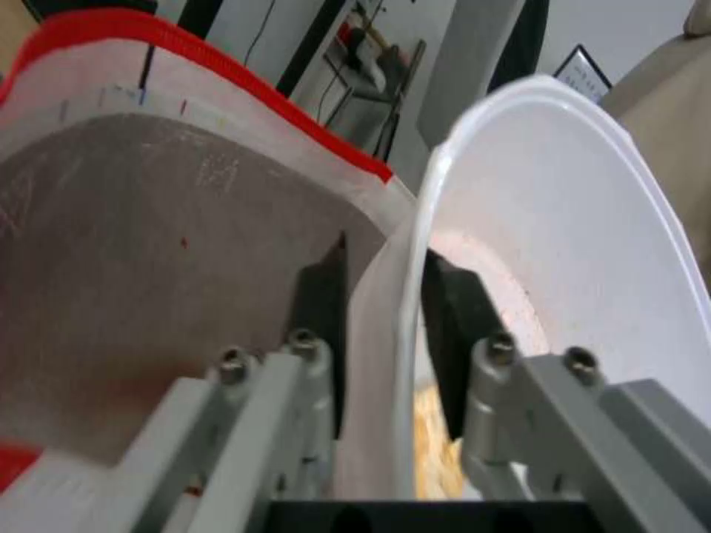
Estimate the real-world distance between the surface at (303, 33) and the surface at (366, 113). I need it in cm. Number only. 86.0
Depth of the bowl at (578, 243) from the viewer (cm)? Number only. 18.6
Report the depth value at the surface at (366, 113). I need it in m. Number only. 2.014
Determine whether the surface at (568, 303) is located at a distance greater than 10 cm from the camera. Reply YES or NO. YES.
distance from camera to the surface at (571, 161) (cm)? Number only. 17.1
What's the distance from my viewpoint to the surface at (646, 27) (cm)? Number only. 192.1
